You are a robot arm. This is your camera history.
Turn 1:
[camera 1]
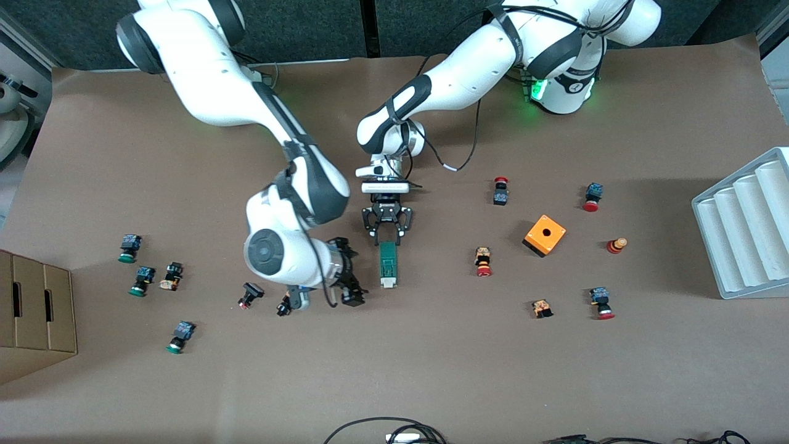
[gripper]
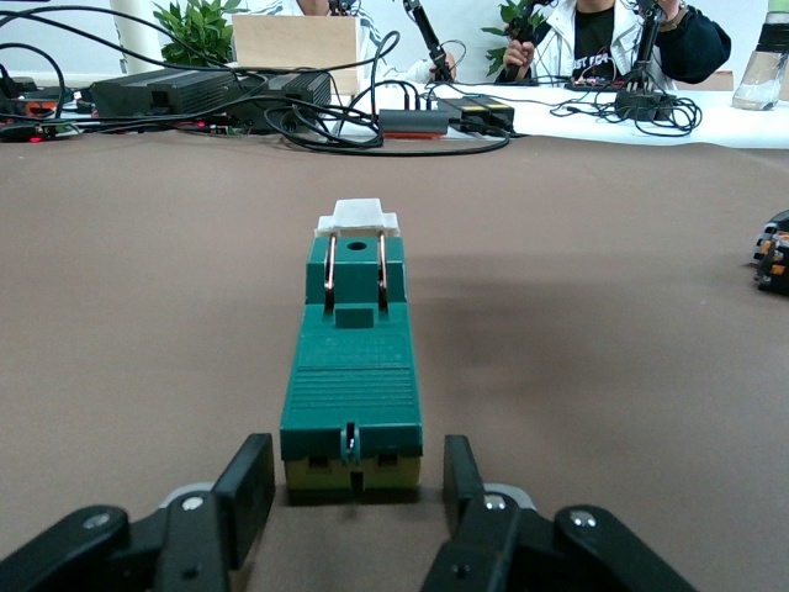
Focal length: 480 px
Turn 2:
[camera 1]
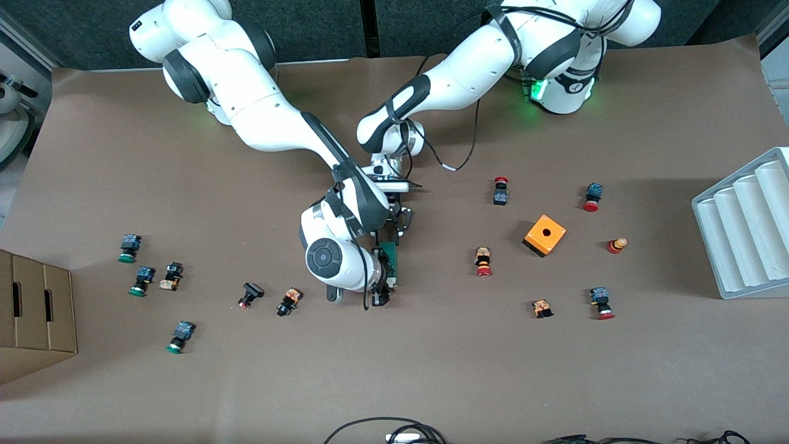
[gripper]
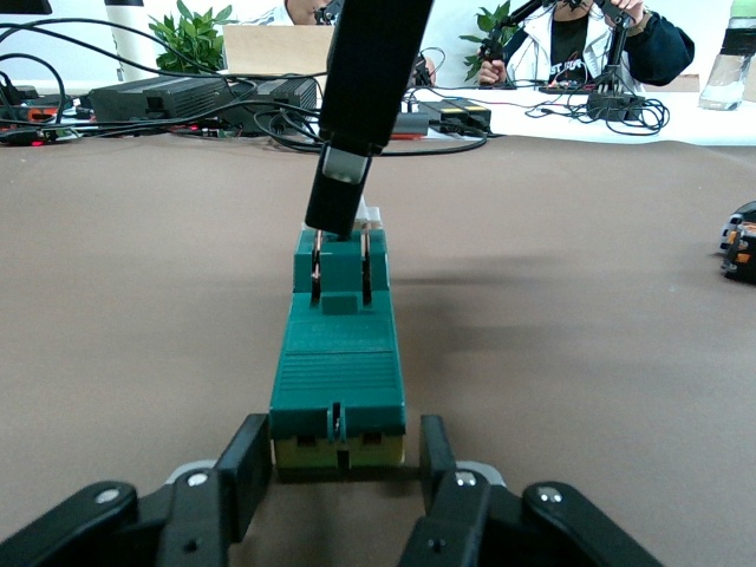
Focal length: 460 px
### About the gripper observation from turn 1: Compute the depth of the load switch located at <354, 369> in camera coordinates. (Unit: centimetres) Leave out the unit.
16.4

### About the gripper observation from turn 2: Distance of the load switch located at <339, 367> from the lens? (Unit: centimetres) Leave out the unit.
15.9

